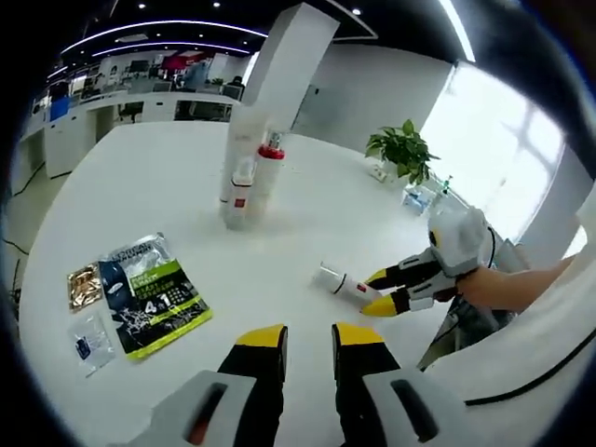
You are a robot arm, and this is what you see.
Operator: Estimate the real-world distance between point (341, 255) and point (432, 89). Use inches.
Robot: 108.9 in
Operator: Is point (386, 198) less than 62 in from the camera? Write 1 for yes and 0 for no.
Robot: 1
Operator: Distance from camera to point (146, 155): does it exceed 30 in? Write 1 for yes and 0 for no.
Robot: 0
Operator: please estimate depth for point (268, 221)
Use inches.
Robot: 14.1 in
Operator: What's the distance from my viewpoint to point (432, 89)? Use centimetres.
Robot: 160.4 cm
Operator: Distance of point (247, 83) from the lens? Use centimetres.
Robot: 230.0 cm
